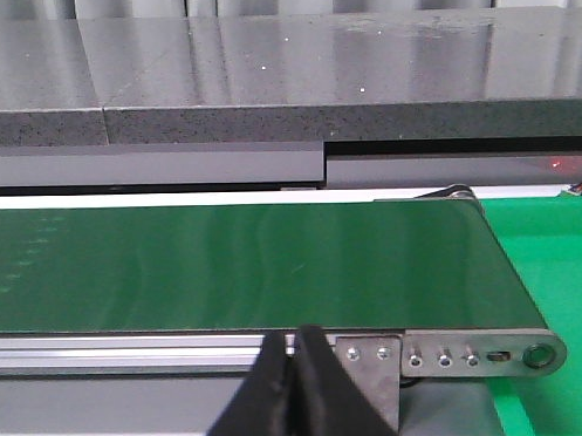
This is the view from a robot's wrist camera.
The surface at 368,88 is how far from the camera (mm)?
approximately 612 millimeters

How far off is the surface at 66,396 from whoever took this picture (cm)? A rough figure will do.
approximately 36 centimeters

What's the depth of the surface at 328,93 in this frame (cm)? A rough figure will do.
approximately 60 centimeters

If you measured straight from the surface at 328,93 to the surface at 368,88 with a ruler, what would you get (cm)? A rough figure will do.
approximately 5 centimeters

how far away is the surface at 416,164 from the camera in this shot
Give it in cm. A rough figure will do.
approximately 61 centimeters

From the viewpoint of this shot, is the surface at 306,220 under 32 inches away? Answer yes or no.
yes

